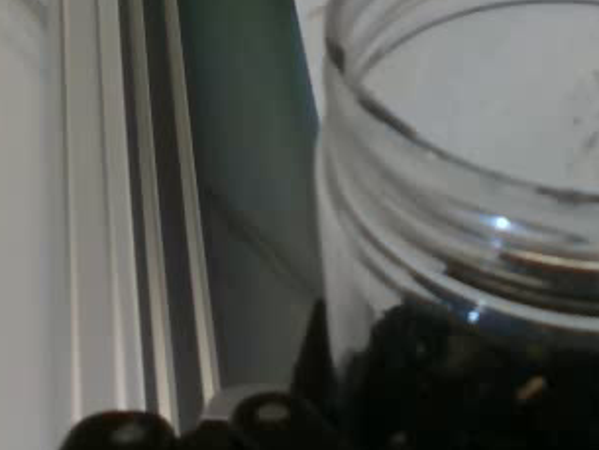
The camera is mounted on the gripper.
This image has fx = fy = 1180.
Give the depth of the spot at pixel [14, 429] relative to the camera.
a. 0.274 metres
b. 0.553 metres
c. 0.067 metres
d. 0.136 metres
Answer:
b
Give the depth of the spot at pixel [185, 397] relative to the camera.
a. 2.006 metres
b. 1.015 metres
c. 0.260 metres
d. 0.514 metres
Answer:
d
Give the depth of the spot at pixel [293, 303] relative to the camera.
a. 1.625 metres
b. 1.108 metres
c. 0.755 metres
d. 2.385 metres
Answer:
c
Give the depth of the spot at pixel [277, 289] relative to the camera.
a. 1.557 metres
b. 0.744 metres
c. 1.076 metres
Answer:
b
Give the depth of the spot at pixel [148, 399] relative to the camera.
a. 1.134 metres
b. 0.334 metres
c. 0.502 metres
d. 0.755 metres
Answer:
c
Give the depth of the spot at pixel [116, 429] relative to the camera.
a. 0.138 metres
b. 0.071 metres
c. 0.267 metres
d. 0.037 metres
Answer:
a
